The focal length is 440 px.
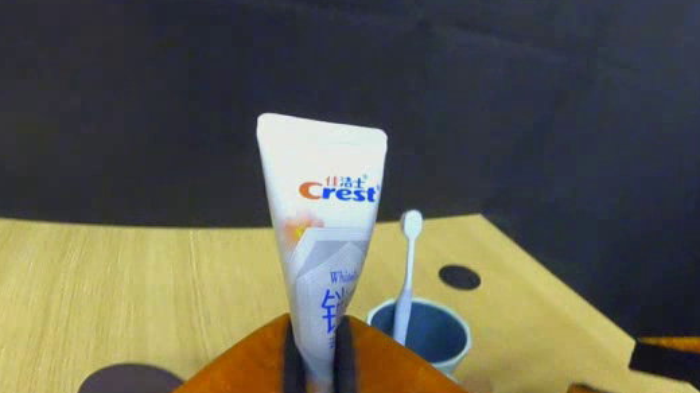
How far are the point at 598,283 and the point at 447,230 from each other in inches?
14.75

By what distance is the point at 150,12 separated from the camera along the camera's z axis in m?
0.346

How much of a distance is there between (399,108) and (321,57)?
0.434 feet

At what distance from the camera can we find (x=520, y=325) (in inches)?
20.28

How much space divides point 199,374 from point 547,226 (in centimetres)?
82.2

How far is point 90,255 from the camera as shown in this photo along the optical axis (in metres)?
0.447

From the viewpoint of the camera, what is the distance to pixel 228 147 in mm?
482

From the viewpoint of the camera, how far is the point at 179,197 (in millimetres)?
508

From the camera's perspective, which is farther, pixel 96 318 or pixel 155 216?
pixel 155 216

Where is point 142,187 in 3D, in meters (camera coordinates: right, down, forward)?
(-0.251, -0.005, 0.480)

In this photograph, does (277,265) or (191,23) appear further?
(277,265)

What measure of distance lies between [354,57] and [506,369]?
443mm

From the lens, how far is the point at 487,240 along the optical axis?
0.689 metres

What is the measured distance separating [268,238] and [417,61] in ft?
1.067

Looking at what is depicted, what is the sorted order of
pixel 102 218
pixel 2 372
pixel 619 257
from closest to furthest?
pixel 2 372
pixel 102 218
pixel 619 257

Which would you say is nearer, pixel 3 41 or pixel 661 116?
pixel 3 41

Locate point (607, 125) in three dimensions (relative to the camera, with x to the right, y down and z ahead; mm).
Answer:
(481, -127, 689)

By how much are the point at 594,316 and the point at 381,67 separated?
506 mm

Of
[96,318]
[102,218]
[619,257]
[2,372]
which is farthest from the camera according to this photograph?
[619,257]

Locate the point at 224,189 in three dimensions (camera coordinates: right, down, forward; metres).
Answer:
(-0.156, -0.008, 0.520)

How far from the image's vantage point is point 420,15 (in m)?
0.444

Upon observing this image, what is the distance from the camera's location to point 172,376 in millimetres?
339

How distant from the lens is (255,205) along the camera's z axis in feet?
1.822
